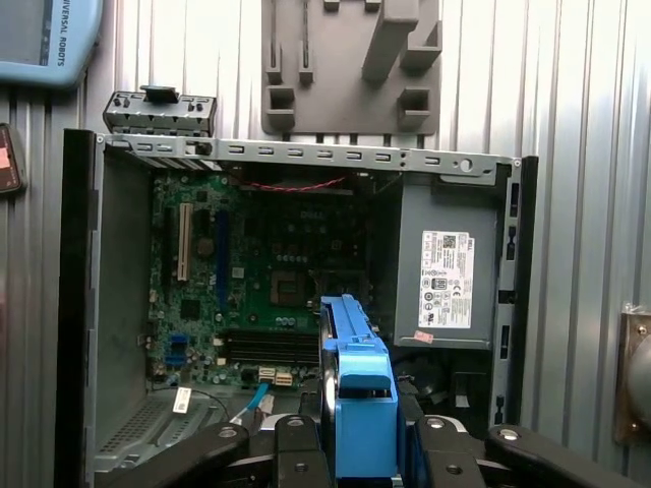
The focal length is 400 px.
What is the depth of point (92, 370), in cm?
30.6
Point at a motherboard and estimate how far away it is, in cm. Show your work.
Location: (247, 258)
Opposite edges: (150, 275), (367, 288)
Apparent size = sqrt((367 - 150)^2 + (288 - 275)^2) = 217 px
Real size: about 24.6 cm
Distance from the camera = focal length * real size / apparent size = 400 * 24.6 / 217 = 45.3 cm
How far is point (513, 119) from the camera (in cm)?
48.0
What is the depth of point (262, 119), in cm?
46.6
